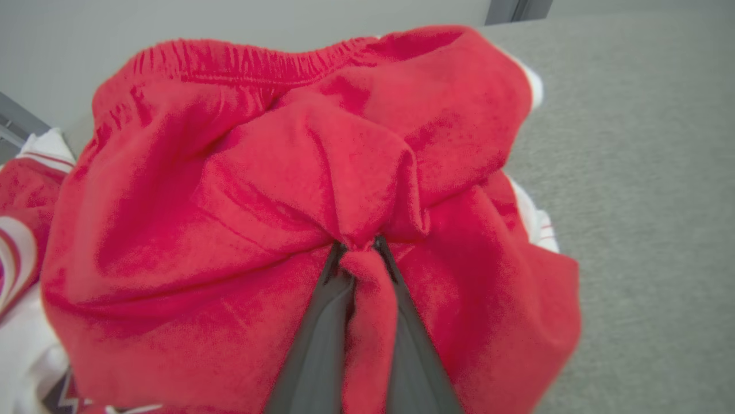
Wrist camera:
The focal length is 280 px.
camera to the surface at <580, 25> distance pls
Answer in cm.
22.7 centimeters or so.

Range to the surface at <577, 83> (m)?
Maybe 0.183 meters.

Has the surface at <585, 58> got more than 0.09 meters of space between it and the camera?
yes

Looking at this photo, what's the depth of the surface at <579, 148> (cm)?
Somewhere near 15.4 centimeters.

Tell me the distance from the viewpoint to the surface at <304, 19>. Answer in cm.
45.2 centimeters from the camera.

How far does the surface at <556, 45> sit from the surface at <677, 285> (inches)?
About 7.4 inches apart.

